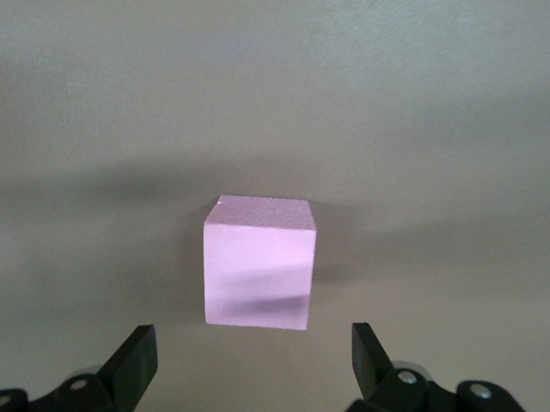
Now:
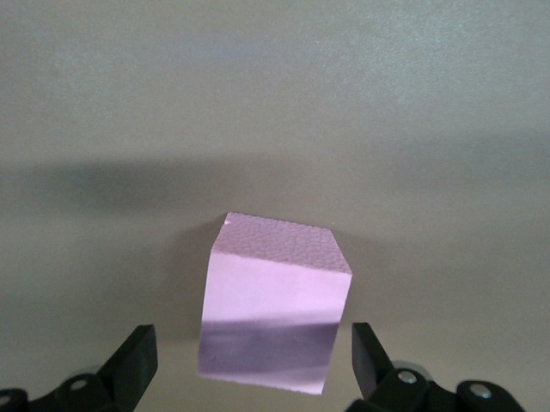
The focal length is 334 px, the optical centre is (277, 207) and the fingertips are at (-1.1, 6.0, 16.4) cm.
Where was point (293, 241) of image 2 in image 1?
[272, 211]
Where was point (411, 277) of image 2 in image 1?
[380, 234]
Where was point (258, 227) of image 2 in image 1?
[245, 203]
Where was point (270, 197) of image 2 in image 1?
[254, 179]
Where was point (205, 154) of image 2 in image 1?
[197, 149]
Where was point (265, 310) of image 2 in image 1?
[251, 266]
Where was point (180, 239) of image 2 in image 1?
[184, 221]
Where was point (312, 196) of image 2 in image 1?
[289, 174]
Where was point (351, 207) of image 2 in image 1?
[323, 180]
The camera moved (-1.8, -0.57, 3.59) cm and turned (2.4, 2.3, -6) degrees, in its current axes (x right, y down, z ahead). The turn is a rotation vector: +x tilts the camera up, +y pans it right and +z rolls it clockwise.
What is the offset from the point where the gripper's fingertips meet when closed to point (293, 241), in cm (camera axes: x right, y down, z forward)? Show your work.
Same point in image 1: (272, 211)
Lens distortion: small
Without the rotation = (272, 211) rotated by (-2.4, -2.3, 6) degrees = (257, 224)
Parallax in x = 257 - 293 = -36 px
Pixels from centre = 257 - 277 = -20 px
Depth = (focal length × move right - pixels from centre × move ahead) / parallax = (334 × (-1.8) - (-20) × 3.59) / (-36) = (-601.2 - (-71.8)) / (-36) = -529.4 / (-36) = 14.7 cm
Right of the camera = (x - centre x) × depth / focal length = (293 - 277) × 14.7 / 334 = 0.7 cm
Down from the camera = (y - centre y) × depth / focal length = (241 - 207) × 14.7 / 334 = 1.5 cm
From the fingertips = (right, down, depth) - fingertips = (0.7, 1.5, 14.7) - (-1.1, 6.0, 16.4) = (1.8, -4.5, -1.7) cm
If I closed now, would that point be between the fingertips? no
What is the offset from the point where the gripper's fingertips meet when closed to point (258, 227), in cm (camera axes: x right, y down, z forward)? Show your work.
Same point in image 1: (245, 203)
Lens distortion: small
Without the rotation = (245, 203) rotated by (-2.4, -2.3, 6) degrees = (231, 213)
Parallax in x = 231 - 258 = -27 px
Pixels from centre = 231 - 277 = -46 px
Depth = (focal length × move right - pixels from centre × move ahead) / parallax = (334 × (-1.8) - (-46) × 3.59) / (-27) = (-601.2 - (-165.14)) / (-27) = -436.06 / (-27) = 16.2 cm
Right of the camera = (x - centre x) × depth / focal length = (258 - 277) × 16.2 / 334 = -0.9 cm
Down from the camera = (y - centre y) × depth / focal length = (227 - 207) × 16.2 / 334 = 1.0 cm
From the fingertips = (right, down, depth) - fingertips = (-0.9, 1.0, 16.2) - (-1.1, 6.0, 16.4) = (0.2, -5.0, -0.2) cm
If I closed now, would that point be between the fingertips? no
